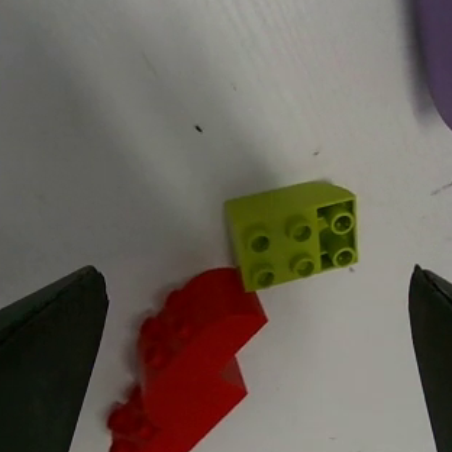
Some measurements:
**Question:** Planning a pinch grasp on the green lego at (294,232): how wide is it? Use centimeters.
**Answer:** I'd estimate 4.7 cm.

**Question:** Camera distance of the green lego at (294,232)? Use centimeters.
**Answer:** About 21.0 cm.

